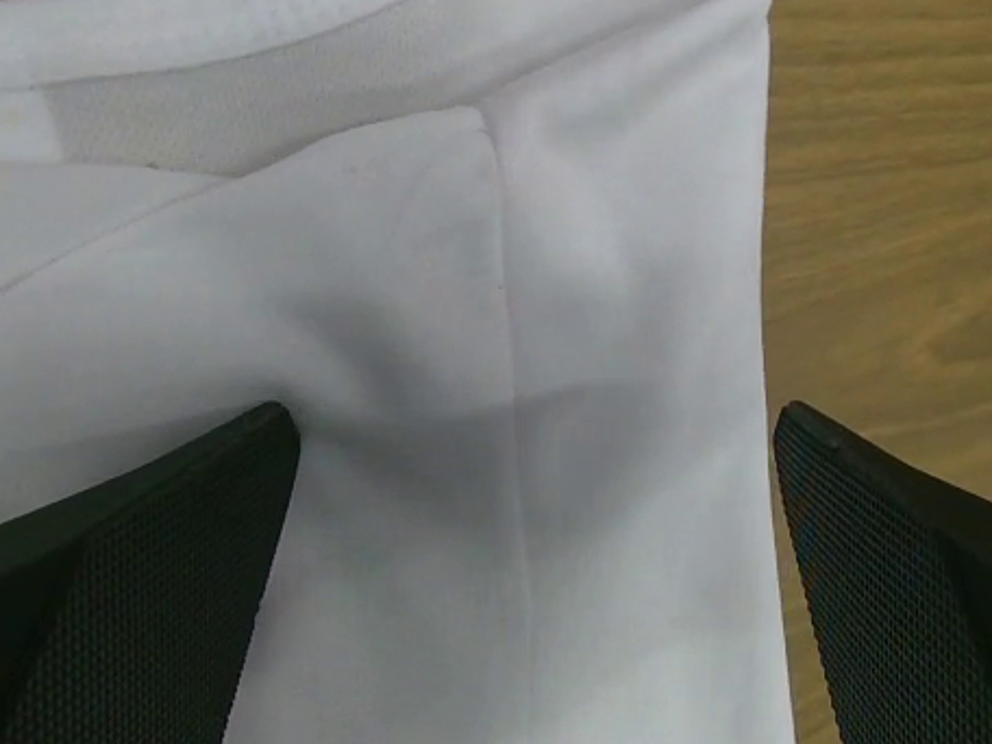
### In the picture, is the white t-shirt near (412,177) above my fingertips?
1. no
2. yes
2

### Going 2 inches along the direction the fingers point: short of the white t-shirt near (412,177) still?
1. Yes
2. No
2

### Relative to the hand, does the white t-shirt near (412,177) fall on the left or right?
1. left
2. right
1

